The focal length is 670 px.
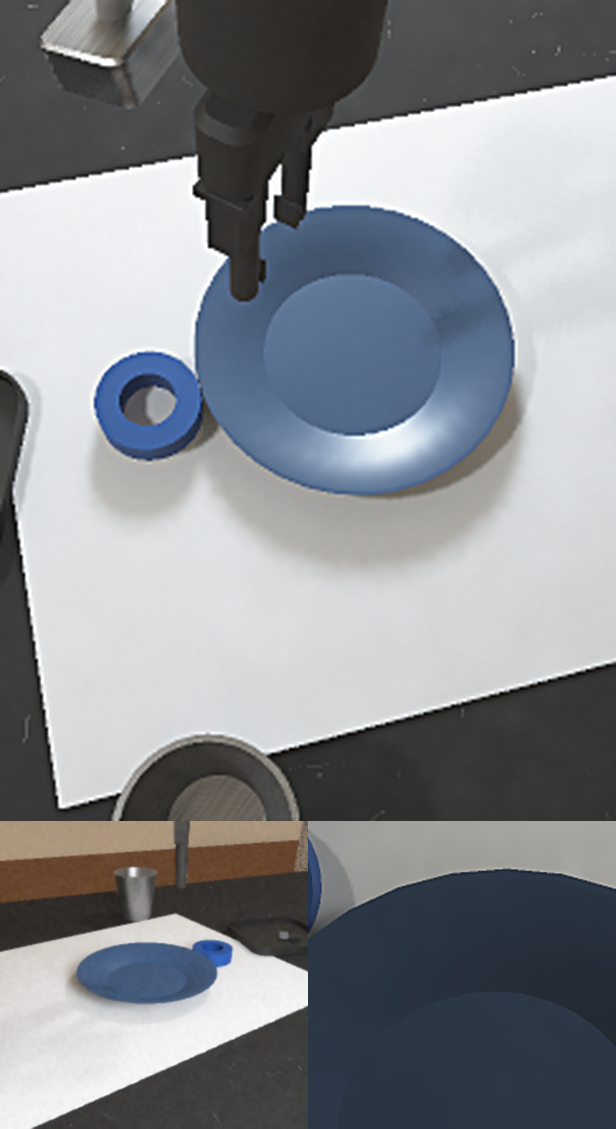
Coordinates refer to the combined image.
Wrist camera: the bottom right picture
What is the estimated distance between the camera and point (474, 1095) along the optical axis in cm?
23.0

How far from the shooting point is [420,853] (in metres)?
0.217

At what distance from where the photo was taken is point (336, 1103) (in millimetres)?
226

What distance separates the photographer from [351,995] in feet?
0.698

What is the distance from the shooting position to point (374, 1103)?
0.228 metres
